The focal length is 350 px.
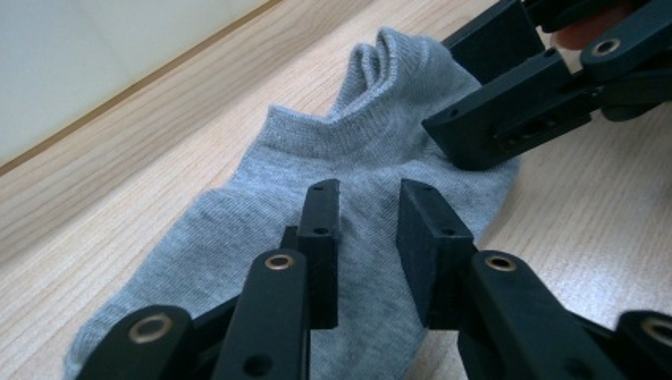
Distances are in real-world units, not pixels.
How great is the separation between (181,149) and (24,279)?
0.217 feet

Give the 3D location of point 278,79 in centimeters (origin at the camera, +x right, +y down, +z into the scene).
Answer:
(-2.6, -5.0, 15.6)

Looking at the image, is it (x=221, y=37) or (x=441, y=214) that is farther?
(x=221, y=37)

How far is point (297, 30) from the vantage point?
0.570 feet

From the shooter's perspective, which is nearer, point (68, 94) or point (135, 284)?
point (135, 284)

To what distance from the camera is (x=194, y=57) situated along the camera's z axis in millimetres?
167

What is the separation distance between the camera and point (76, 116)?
0.141m

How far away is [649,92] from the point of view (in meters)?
0.078

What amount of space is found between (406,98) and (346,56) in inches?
3.00

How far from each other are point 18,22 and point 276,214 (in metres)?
0.106

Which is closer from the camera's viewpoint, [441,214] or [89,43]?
[441,214]

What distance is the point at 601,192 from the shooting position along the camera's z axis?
11.9 cm

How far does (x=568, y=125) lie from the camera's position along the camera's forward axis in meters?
0.083

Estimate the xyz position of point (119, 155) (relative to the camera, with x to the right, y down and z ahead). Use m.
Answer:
(-0.087, -0.014, 0.137)

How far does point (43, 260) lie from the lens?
116mm

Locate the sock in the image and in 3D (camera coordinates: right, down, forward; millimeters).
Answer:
[274,222], at (-17, 9, 95)

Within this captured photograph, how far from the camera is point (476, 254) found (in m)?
0.067
